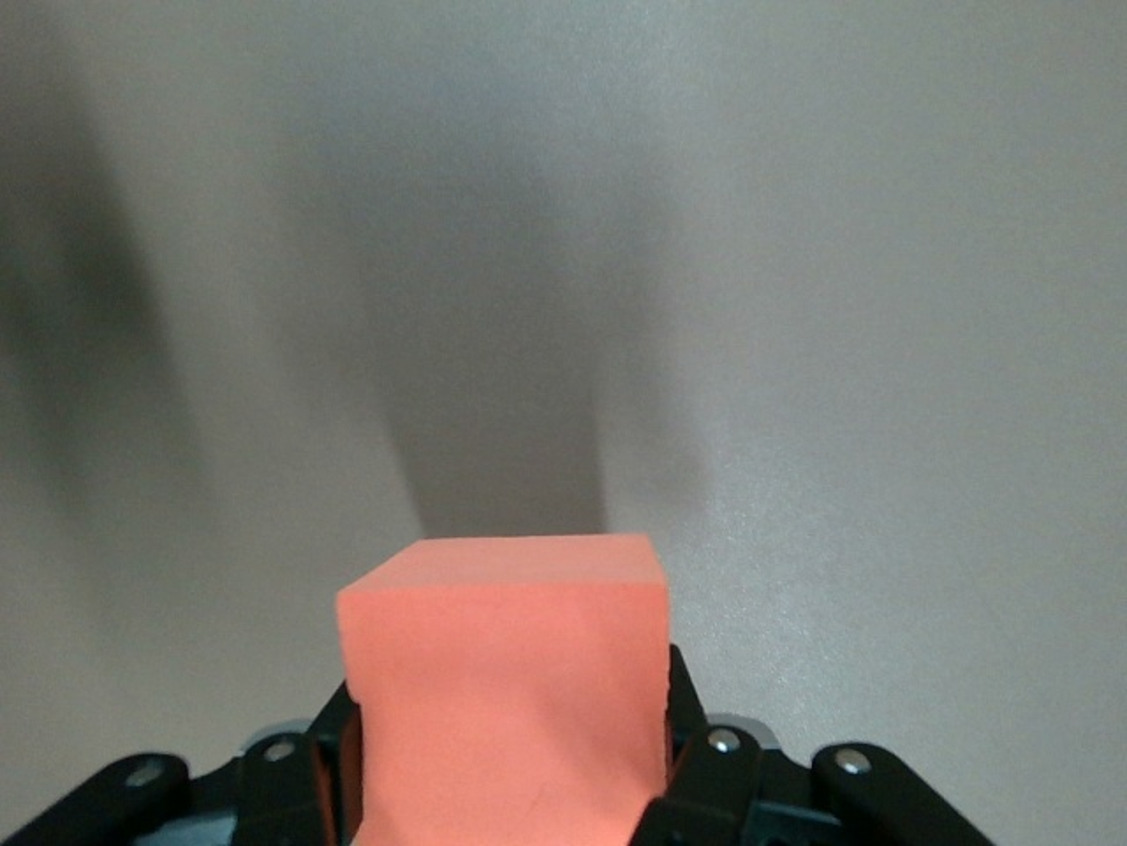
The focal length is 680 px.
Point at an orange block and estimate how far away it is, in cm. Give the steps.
Pixel: (506, 660)
Edges: (351, 690), (666, 690)
Size in the image = 666 − 351 = 315 px
Actual size ≈ 6.0 cm
Distance from the camera = focal length × actual size ÷ size in the image = 680 × 6.0 ÷ 315 = 13.0 cm
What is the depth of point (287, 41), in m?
0.242
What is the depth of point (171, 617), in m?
0.263
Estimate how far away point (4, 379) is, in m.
0.259
